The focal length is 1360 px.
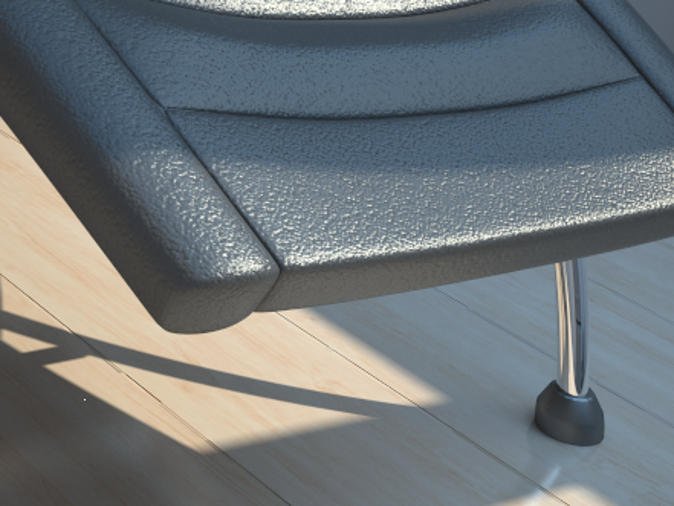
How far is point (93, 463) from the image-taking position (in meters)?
1.18

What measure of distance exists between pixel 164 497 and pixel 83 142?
468 mm

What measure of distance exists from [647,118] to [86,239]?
0.77 metres

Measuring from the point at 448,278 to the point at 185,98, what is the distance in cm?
21

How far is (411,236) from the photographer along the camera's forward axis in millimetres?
857

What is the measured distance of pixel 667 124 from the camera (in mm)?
1118

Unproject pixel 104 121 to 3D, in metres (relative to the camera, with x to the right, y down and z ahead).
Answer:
(-0.13, -0.08, 0.78)

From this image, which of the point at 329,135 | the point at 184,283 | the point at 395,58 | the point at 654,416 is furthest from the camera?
the point at 654,416

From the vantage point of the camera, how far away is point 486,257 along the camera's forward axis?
35.7 inches

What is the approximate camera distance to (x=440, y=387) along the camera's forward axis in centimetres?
145

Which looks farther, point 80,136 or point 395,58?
point 395,58

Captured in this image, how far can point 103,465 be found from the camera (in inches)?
46.4

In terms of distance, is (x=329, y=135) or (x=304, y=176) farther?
(x=329, y=135)

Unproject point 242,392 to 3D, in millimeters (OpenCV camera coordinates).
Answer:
(-95, 140, 1354)

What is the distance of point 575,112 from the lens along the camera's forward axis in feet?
3.55

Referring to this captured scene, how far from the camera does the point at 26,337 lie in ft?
4.51

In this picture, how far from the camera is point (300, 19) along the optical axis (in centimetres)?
104

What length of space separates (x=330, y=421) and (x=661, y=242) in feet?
2.89

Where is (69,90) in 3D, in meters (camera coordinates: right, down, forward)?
(-0.15, -0.09, 0.78)

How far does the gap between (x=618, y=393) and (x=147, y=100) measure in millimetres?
864

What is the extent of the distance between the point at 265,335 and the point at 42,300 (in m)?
0.25

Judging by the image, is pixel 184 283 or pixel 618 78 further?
pixel 618 78

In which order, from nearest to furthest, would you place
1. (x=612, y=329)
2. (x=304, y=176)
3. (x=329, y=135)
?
1. (x=304, y=176)
2. (x=329, y=135)
3. (x=612, y=329)
